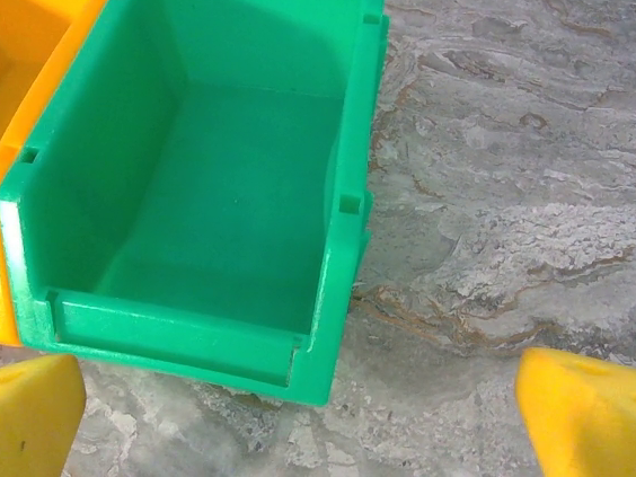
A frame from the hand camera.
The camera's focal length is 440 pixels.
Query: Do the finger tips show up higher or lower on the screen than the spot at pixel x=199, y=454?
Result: Higher.
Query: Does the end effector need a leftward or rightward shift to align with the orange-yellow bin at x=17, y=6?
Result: Left.
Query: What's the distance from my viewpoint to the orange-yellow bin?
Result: 24.2 centimetres.
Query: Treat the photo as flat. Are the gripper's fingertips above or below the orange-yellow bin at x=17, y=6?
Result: Below.
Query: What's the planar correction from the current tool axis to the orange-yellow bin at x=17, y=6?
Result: 15.5 centimetres to the left, then 7.0 centimetres up.
